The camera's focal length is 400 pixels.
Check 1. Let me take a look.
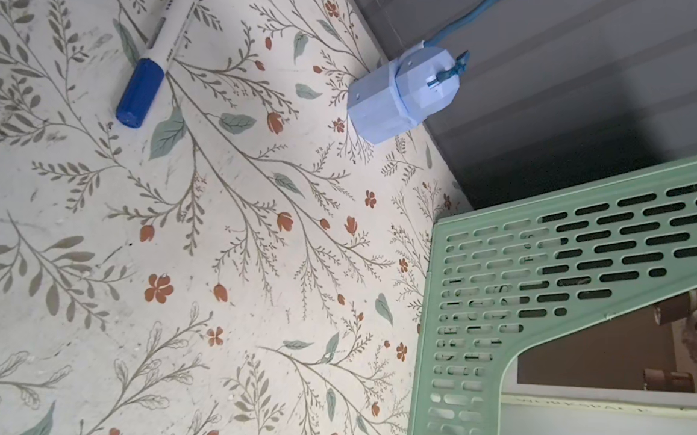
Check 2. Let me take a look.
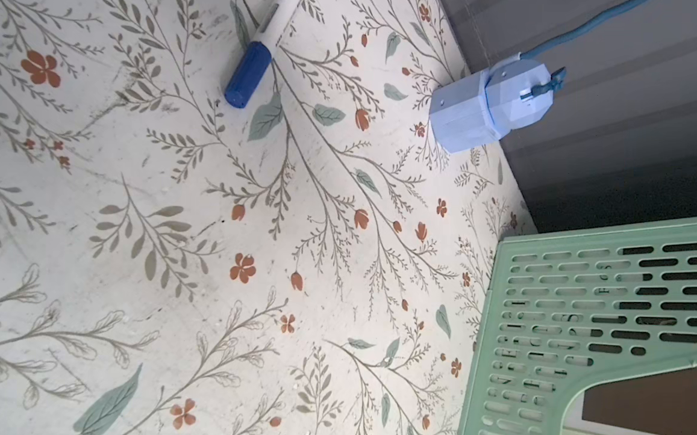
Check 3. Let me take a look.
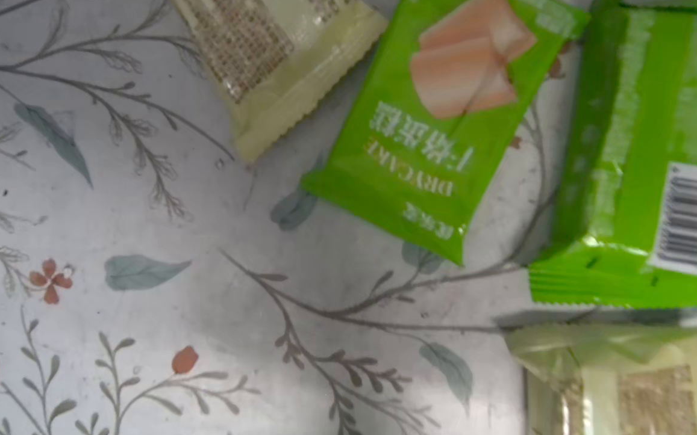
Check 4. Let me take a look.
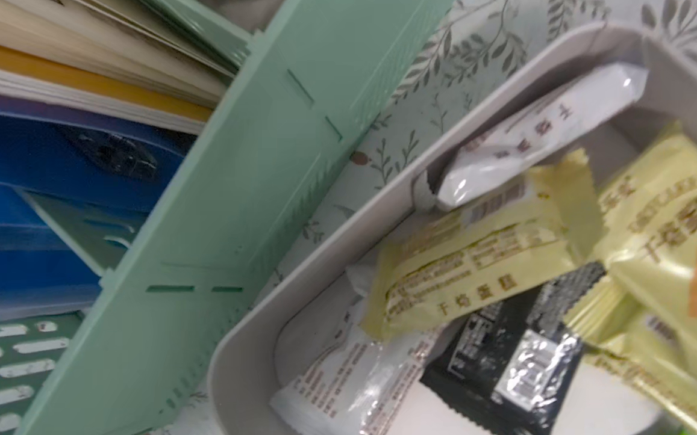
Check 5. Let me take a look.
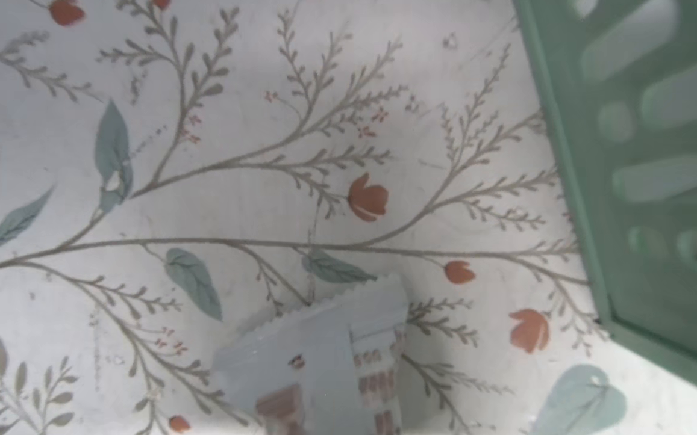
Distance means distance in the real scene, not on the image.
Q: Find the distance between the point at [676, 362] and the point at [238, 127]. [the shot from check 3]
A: approx. 5.6 inches
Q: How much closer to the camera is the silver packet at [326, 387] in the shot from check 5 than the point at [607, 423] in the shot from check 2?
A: 8.0 inches
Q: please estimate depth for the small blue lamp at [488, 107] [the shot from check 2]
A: approx. 13.9 inches
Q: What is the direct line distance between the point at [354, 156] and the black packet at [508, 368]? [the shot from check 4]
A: approx. 4.5 inches
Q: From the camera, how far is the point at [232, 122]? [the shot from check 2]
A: approx. 9.7 inches
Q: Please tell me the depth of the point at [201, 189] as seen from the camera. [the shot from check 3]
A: approx. 5.3 inches
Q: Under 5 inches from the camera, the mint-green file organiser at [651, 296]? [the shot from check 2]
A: nope
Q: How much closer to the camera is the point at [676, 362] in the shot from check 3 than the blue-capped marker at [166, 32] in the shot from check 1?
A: 5.8 inches
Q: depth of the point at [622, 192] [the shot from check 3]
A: approx. 4.1 inches
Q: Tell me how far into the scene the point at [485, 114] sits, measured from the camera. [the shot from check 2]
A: approx. 13.9 inches
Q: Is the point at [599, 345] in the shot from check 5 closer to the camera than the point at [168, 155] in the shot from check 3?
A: yep
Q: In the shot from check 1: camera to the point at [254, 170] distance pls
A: approx. 11.9 inches
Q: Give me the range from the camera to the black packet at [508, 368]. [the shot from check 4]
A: approx. 6.2 inches
